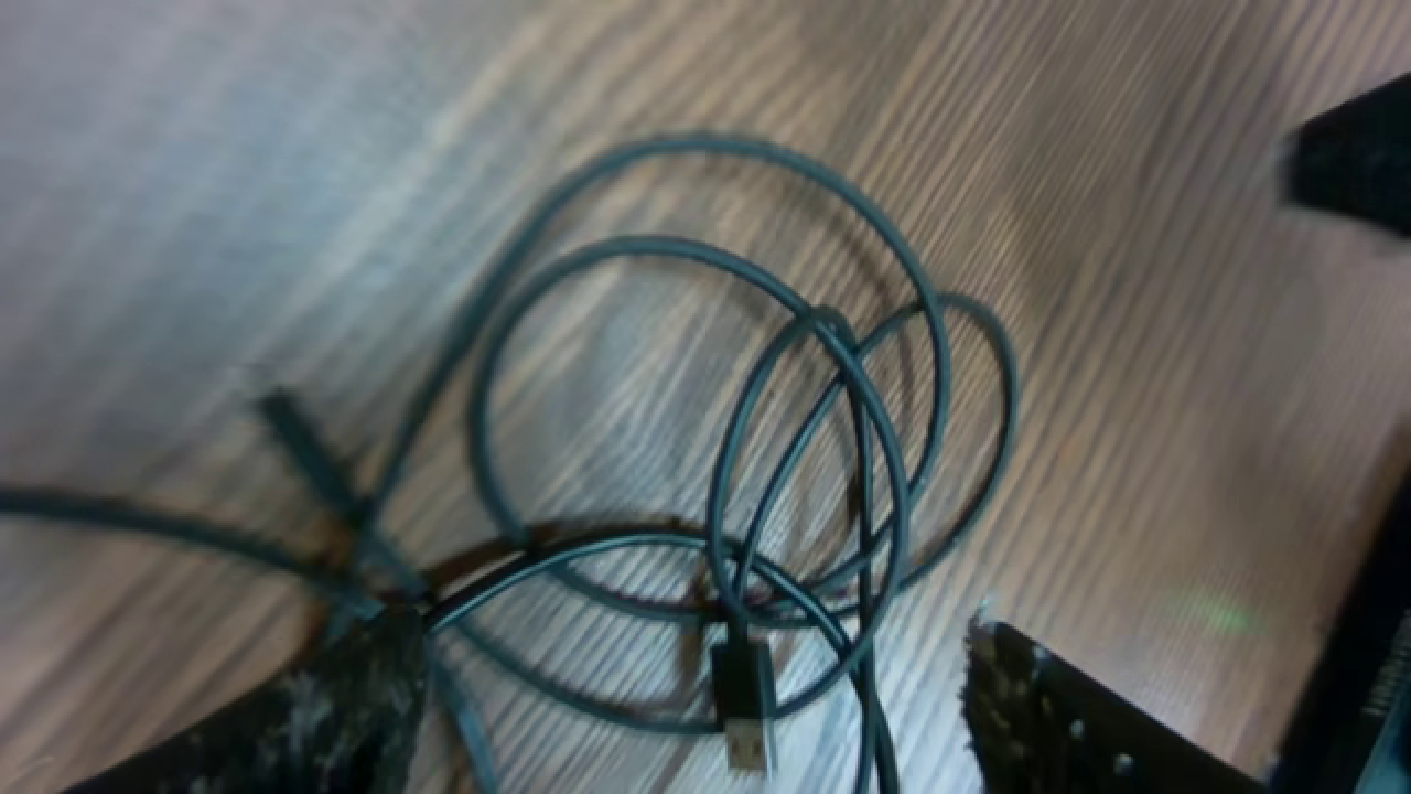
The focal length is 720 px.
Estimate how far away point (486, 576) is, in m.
0.164
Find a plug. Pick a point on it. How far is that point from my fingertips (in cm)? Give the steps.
Where the fingertips would meet: at (700, 652), depth ≈ 9.5 cm
Plug: at (741, 664), depth ≈ 17.7 cm
Ahead = object depth - fingertip depth = 17.7 - 9.5 = 8.2 cm
Right of the fingertips ≈ 0.9 cm
Down from the fingertips ≈ 3.2 cm
Total distance = √(ahead² + right² + down²) = √(8.2² + 0.9² + 3.2²) = 8.8 cm
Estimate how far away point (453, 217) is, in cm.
15.7
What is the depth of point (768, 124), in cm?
18.4
